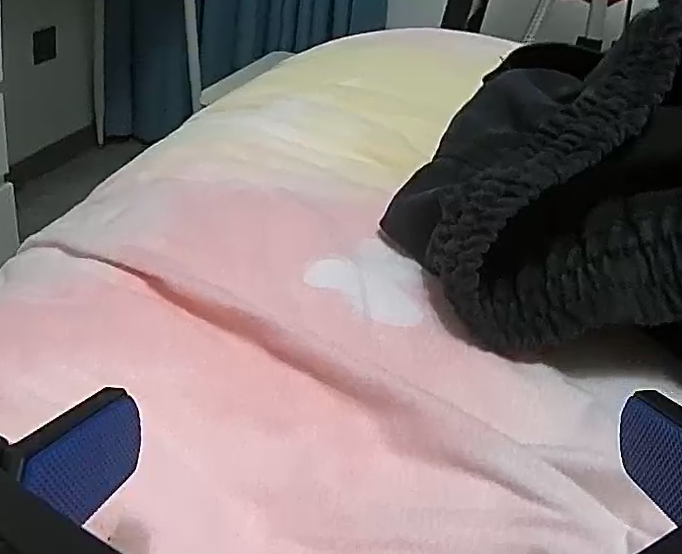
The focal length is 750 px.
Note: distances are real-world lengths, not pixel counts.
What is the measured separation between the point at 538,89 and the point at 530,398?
0.156 m

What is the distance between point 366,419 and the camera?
0.840 feet

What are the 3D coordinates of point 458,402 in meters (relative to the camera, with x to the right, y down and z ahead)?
(0.041, 0.045, 0.261)

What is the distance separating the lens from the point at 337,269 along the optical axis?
1.074ft

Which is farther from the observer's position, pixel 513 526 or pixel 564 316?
pixel 564 316

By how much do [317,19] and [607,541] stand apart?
6.157 feet

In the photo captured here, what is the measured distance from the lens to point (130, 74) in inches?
83.26

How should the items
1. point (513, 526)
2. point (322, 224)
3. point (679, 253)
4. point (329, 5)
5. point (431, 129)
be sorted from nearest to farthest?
point (513, 526)
point (679, 253)
point (322, 224)
point (431, 129)
point (329, 5)

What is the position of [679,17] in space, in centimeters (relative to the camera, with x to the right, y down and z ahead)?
(14.1, -10.7, 27.8)

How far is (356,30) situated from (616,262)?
68.84 inches

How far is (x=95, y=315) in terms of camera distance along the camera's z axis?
0.976ft

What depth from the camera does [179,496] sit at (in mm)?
224

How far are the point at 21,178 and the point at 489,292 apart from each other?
188.6 cm

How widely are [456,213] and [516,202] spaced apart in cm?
2.8

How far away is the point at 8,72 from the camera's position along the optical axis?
1.752 m

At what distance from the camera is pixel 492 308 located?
28.7 centimetres

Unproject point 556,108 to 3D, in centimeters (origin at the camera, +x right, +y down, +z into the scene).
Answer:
(9.7, -7.5, 32.2)

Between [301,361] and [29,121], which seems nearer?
[301,361]

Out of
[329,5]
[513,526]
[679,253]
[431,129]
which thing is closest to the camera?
[513,526]

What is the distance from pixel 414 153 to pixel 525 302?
21.1cm

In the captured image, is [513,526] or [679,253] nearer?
[513,526]

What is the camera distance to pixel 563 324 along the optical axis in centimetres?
27.8

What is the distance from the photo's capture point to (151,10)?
6.552ft
